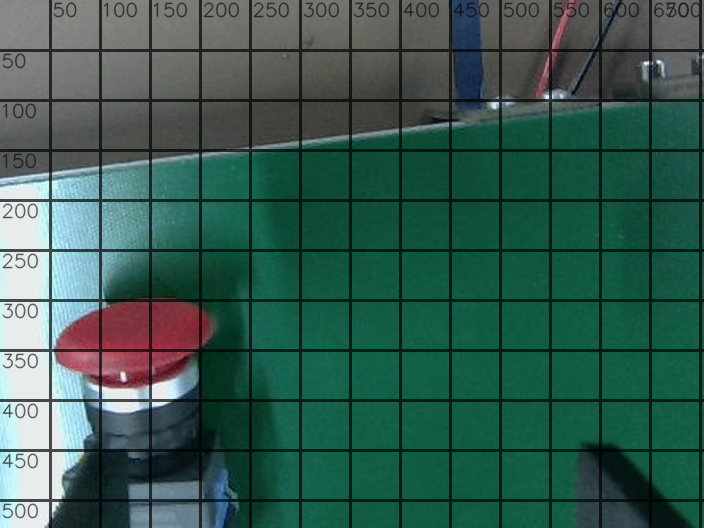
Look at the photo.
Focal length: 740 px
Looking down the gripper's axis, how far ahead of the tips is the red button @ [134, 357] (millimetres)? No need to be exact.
22 millimetres

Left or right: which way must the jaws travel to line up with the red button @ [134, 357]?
Left

